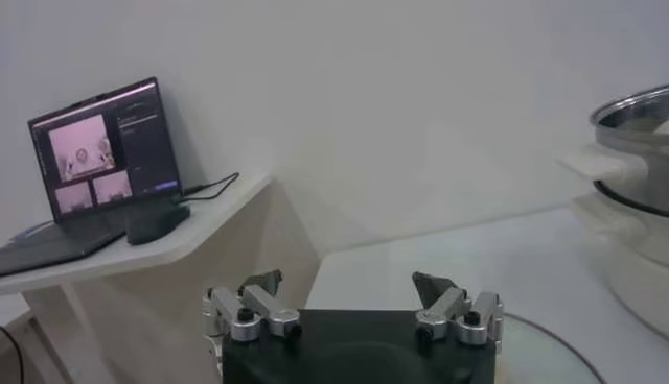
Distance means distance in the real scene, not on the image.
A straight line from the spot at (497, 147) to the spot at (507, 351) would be 38.7 cm long.
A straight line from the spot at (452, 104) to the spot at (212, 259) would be 63.5 cm long.
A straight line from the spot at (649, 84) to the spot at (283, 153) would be 66.8 cm long.
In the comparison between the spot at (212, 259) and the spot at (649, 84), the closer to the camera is the spot at (649, 84).
